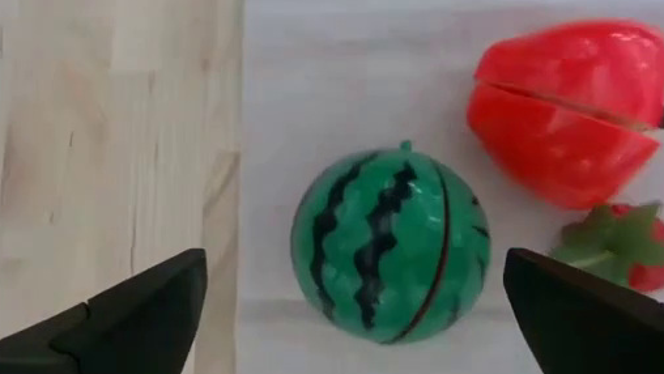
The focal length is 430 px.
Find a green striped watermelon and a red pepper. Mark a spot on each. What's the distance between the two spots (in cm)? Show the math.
Green striped watermelon: pixel (391, 249), depth ~ 11.1 cm
Red pepper: pixel (574, 92), depth ~ 12.3 cm
Offset across the image ~ 7.1 cm
Depth offset = 12.3 - 11.1 = 1.2 cm
Straight-line distance = sqrt(offset across the image**2 + depth offset**2) = sqrt(7.1**2 + 1.2**2) = 7.2 cm
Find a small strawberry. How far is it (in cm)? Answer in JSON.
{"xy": [625, 249], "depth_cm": 13.8}
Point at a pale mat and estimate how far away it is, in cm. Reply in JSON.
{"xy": [431, 7], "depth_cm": 17.5}
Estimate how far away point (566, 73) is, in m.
0.125
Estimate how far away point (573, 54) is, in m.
0.126
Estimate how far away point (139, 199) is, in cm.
18.1
